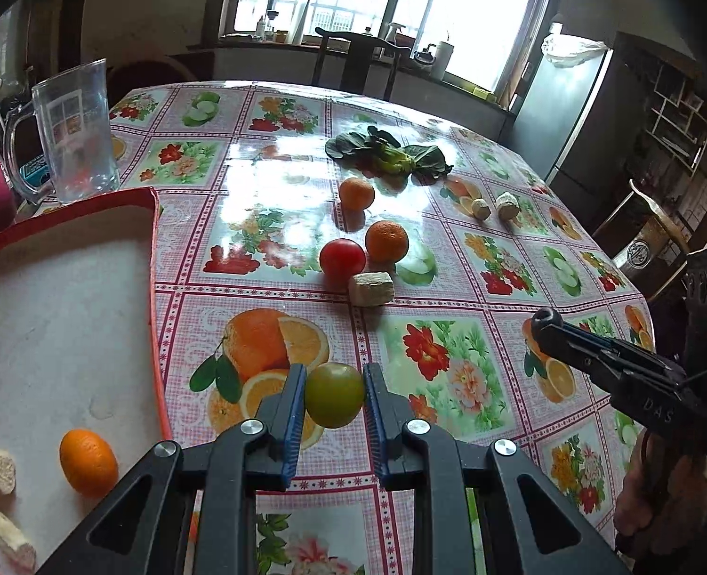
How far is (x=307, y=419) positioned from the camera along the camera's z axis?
144 millimetres

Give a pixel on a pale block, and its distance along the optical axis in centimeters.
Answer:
(372, 288), 19.3 centimeters

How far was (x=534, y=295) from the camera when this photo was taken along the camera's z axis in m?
0.282

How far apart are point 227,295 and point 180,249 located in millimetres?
63

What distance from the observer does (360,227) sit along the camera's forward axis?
0.267 m

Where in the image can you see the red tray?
(89,302)

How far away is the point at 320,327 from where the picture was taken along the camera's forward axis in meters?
0.186

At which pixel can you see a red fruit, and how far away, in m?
[342,259], 0.200 m

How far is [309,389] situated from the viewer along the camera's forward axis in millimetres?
110

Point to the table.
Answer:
(466, 289)

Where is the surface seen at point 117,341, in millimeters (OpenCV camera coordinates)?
(-145, 32, 134)

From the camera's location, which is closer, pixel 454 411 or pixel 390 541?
pixel 390 541

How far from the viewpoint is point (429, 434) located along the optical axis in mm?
75

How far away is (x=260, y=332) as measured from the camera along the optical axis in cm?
17.2

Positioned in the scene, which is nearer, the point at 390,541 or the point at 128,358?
the point at 390,541

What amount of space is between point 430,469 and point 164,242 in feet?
0.764

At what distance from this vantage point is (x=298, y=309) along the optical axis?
0.625ft

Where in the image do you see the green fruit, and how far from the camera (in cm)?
(334, 394), 10.7 cm

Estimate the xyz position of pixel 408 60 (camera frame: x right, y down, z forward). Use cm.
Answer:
(32.6, -123.7, 120.7)

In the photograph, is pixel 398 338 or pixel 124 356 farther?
pixel 398 338

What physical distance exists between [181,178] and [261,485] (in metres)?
0.301

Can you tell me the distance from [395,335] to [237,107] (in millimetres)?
381
